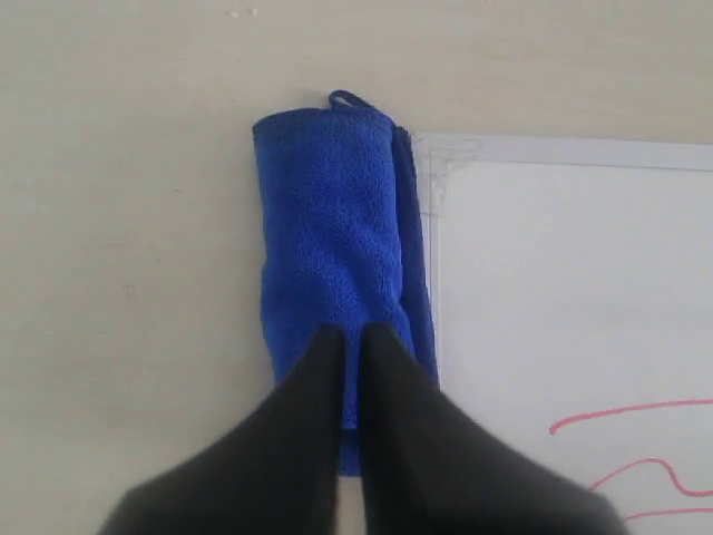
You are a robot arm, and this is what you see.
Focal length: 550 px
Say which is more distant from the camera: the point at 157,222 or the point at 574,39. the point at 574,39
Say which is more distant from the camera: the cloth at 329,235 or the point at 181,86. the point at 181,86
What distance separates the whiteboard at 557,278 from the camera? In cm, please. Roughly is fine. 28 centimetres
From this vantage point, how far off is the point at 204,246? In cm, please. Roughly is fine. 27 centimetres
Length of the straight line joining the point at 230,27 and the point at 181,86? In cm, please. Roughly is fine. 4 centimetres
how far away is the cloth at 329,235 from the whiteboard at 557,278
In cm, please. Roughly is fine. 13 centimetres
Let me know the depth of the point at 230,27. In cm, please. Roughly is fine. 29 centimetres
I need the actual distance from the point at 574,39 to the point at 289,46, not the on-screen one. In cm, please. Roughly is fine. 16 centimetres
